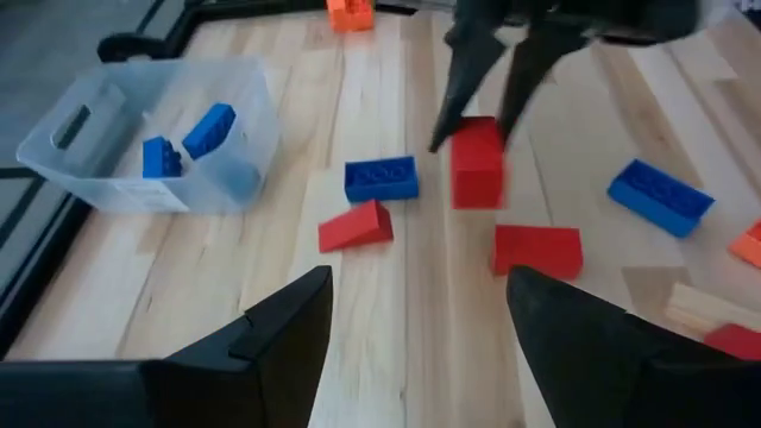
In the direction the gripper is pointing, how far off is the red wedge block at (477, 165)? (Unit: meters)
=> Moving straight along its axis, the tool tip reaches the level of the red wedge block at (477, 165) after 0.12 meters.
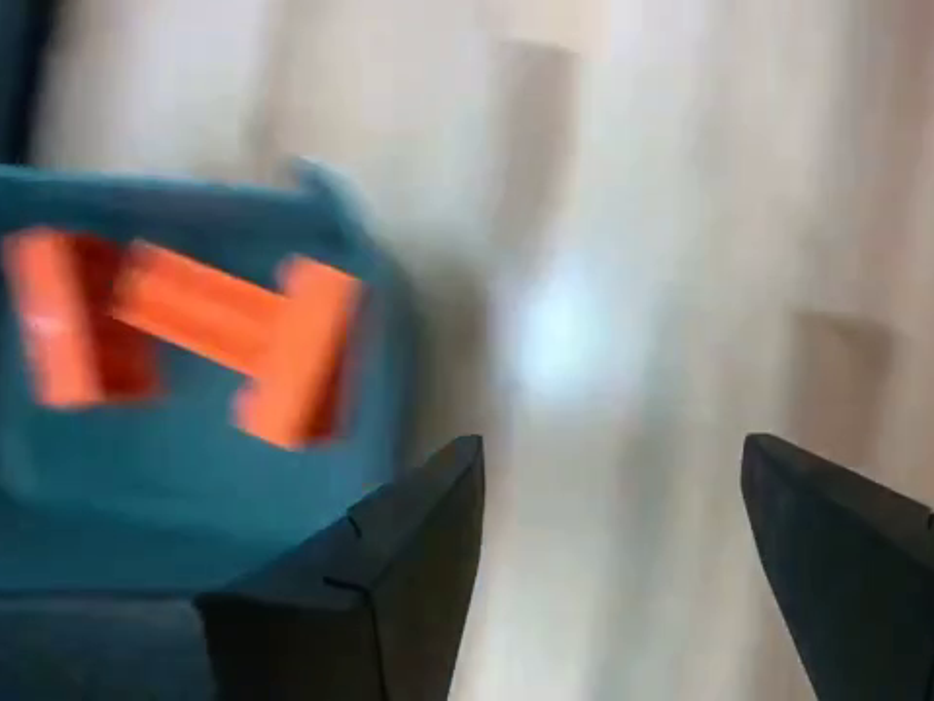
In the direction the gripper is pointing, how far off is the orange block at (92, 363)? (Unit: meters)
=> Moving straight along its axis, the tool tip reaches the level of the orange block at (92, 363) after 0.12 meters.
